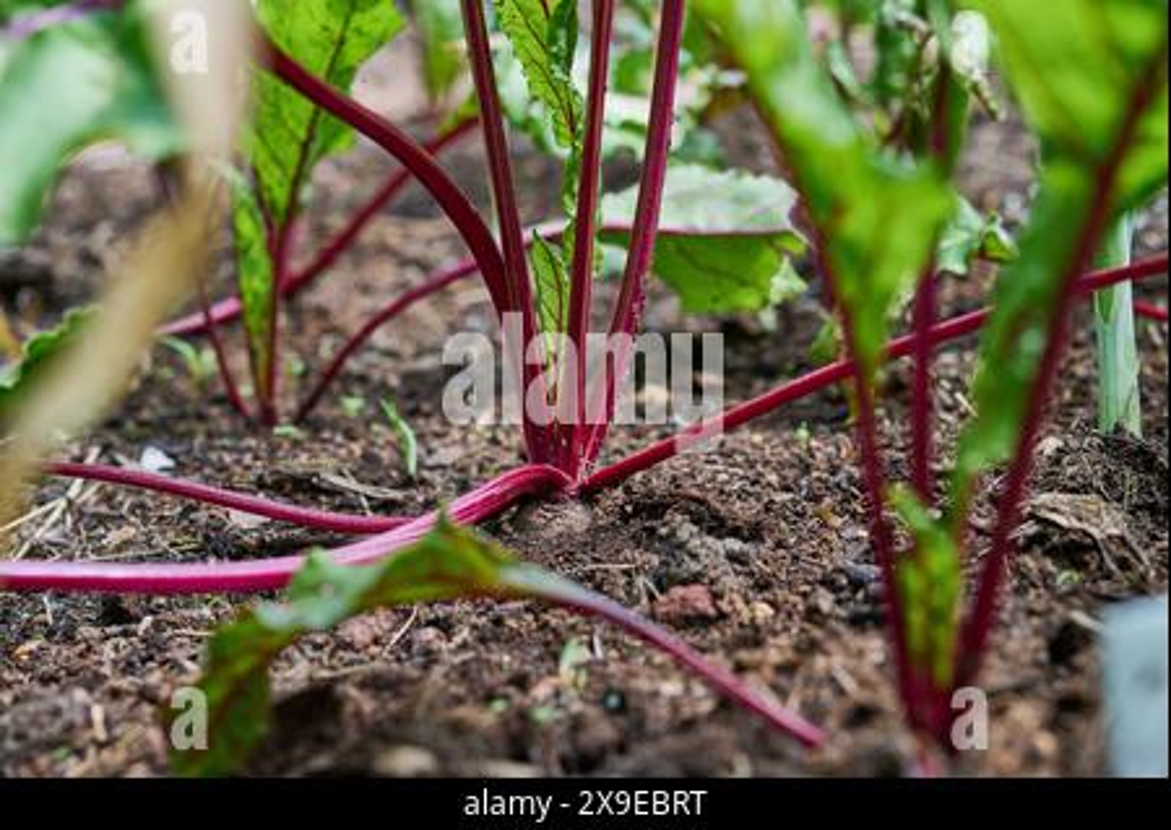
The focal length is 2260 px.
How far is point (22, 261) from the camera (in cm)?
74.7
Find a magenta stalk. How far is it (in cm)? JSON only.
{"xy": [227, 498], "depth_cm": 50.1}
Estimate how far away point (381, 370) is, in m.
0.66
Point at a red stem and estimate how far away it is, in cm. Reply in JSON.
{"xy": [438, 287], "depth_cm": 62.8}
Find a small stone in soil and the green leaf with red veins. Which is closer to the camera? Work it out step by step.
Small stone in soil: at (685, 604), depth ≈ 46.2 cm
Green leaf with red veins: at (719, 238), depth ≈ 59.1 cm
Depths: 46.2 < 59.1
Closer: small stone in soil
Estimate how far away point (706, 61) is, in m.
0.67
